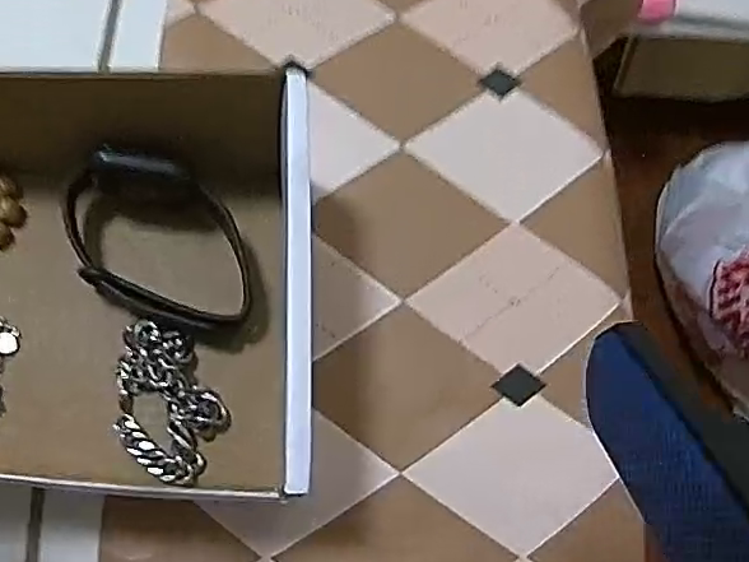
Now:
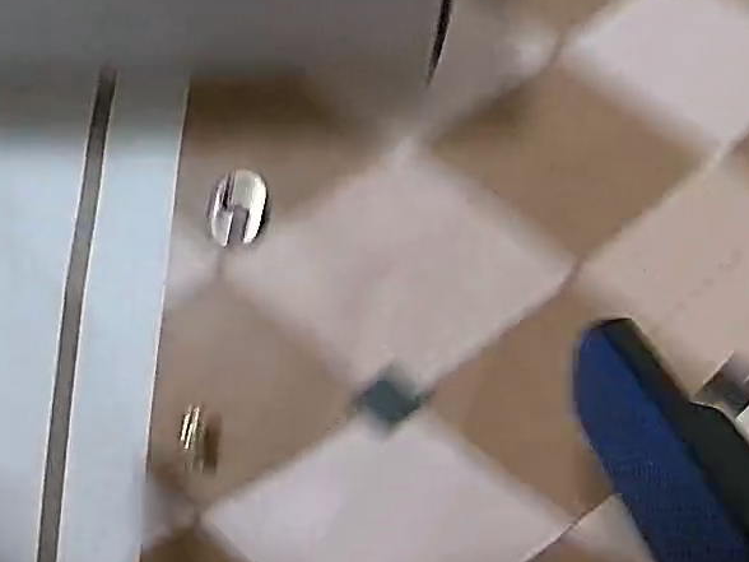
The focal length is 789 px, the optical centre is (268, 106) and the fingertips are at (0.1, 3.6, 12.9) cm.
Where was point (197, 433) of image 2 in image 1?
out of view
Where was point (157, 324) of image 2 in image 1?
out of view
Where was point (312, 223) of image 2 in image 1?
out of view
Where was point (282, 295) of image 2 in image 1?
out of view
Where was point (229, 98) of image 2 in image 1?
[139, 506]
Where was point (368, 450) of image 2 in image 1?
out of view
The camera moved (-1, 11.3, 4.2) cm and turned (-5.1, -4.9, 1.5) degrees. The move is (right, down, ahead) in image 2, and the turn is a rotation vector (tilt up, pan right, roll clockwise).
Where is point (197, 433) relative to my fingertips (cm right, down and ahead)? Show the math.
In image 1: out of view, so can't triangulate
Estimated depth ≈ 16.5 cm
Right of the camera ≈ -1.6 cm
Down from the camera ≈ 7.3 cm
Offset = (right, down, depth) − fingertips = (-1.6, 7.3, 16.5) − (0.1, 3.6, 12.9) = (-1.7, 3.7, 3.6) cm
Would closing now pinch that exact spot? no
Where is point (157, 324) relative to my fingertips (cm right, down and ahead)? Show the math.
In image 1: out of view, so can't triangulate
Estimated depth ≈ 17.7 cm
Right of the camera ≈ -2.6 cm
Down from the camera ≈ 5.1 cm
Offset = (right, down, depth) − fingertips = (-2.6, 5.1, 17.7) − (0.1, 3.6, 12.9) = (-2.7, 1.5, 4.8) cm
Would closing now pinch that exact spot? no
